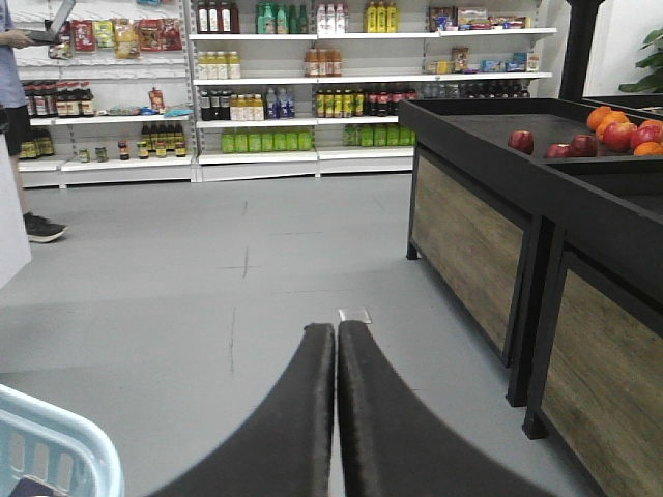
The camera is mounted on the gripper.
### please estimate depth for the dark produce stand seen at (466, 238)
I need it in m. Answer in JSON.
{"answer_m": 1.80}

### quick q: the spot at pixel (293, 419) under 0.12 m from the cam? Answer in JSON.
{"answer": true}

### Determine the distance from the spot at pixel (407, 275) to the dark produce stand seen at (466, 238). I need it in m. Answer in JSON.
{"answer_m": 0.61}

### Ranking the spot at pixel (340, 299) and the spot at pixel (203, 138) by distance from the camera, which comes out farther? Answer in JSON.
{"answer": "spot at pixel (203, 138)"}

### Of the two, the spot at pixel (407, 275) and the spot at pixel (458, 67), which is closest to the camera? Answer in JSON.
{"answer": "spot at pixel (407, 275)"}

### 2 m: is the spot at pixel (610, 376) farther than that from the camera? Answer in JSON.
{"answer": false}

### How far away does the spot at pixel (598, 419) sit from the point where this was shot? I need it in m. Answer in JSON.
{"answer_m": 1.12}

